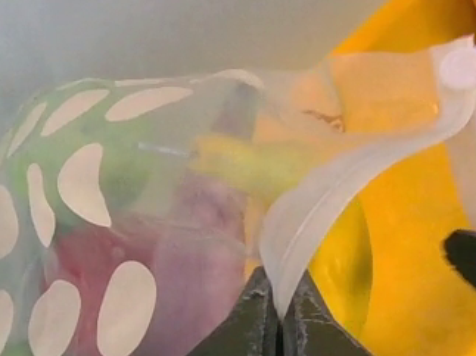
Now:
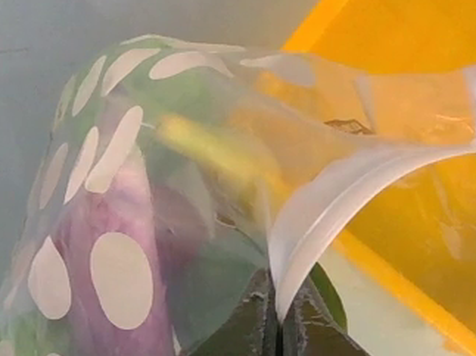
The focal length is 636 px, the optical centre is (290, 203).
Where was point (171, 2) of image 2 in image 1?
[146, 57]
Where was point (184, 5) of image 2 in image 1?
[158, 62]
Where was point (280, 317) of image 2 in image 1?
on the gripper
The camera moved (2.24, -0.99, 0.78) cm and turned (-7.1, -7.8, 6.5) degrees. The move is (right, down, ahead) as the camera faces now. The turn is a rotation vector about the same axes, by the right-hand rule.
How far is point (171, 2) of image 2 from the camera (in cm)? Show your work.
In image 1: (146, 57)
Lens distortion: small
Corrected for the turn = (146, 57) rotated by (7.1, 7.8, -6.5) degrees = (211, -11)
Shift in x = 211 - 171 = 40 px
Pixels from centre = 211 - 290 = -79 px
Depth = (focal length · move right - pixels from centre · move ahead) / shift = (636 · 2.24 - (-79) · 0.78) / 40 = (1424.64 - (-61.62)) / 40 = 1486.26 / 40 = 37.2 cm
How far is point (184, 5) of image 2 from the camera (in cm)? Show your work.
In image 1: (158, 62)
Lens distortion: small
Corrected for the turn = (158, 62) rotated by (7.1, 7.8, -6.5) degrees = (224, -8)
Shift in x = 224 - 184 = 40 px
Pixels from centre = 224 - 290 = -66 px
Depth = (focal length · move right - pixels from centre · move ahead) / shift = (636 · 2.24 - (-66) · 0.78) / 40 = (1424.64 - (-51.48)) / 40 = 1476.12 / 40 = 36.9 cm
